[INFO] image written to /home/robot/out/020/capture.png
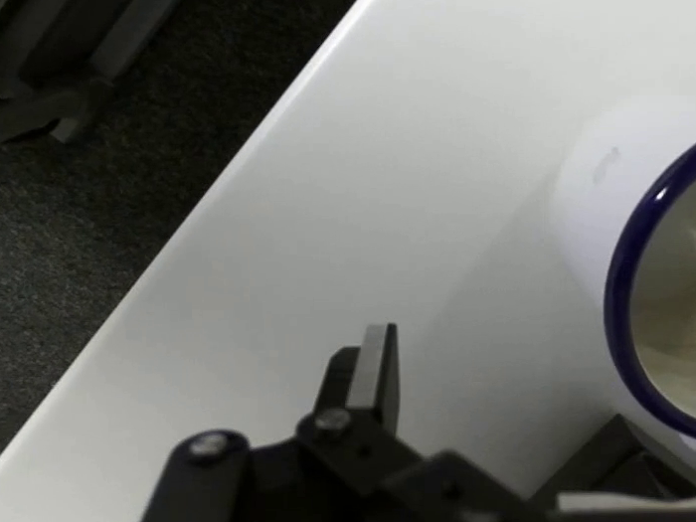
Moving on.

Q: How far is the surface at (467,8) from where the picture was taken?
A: 8.4 inches from the camera.
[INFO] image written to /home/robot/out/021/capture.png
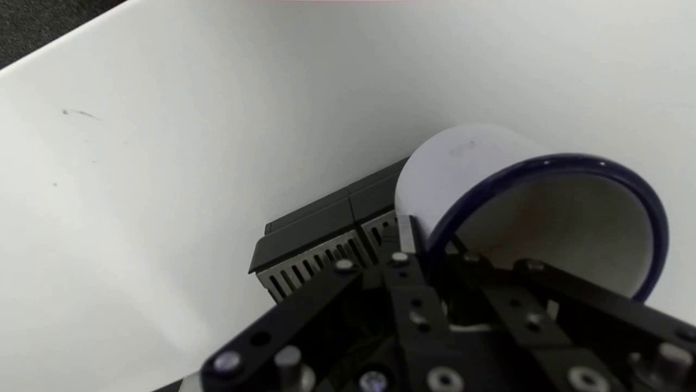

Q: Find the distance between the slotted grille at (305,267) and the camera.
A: Roughly 8.8 inches.
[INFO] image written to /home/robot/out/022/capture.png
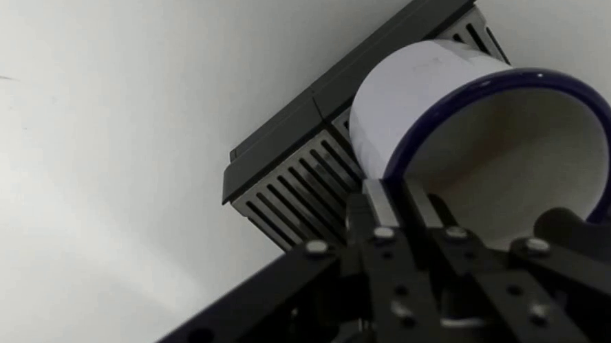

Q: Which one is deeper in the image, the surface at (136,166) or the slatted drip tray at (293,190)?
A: The surface at (136,166), by depth.
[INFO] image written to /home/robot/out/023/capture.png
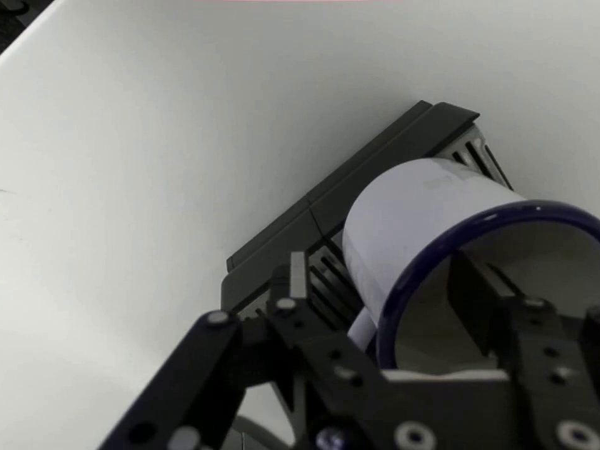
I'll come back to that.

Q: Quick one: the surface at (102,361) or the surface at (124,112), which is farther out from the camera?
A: The surface at (102,361), I'd say.
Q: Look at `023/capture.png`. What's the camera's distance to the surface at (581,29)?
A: That's 10.6 inches.
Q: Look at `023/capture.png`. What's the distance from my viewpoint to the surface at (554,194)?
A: Maybe 12.4 inches.
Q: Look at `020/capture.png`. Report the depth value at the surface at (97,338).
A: Around 10.2 inches.
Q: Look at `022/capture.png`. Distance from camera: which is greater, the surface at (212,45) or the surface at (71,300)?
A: The surface at (71,300) is deeper.
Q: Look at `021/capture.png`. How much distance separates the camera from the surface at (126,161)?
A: Maybe 10.6 inches.
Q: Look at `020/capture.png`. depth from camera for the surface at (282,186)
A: I'd estimate 9.3 inches.
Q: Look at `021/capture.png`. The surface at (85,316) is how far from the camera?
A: I'd say 12.3 inches.
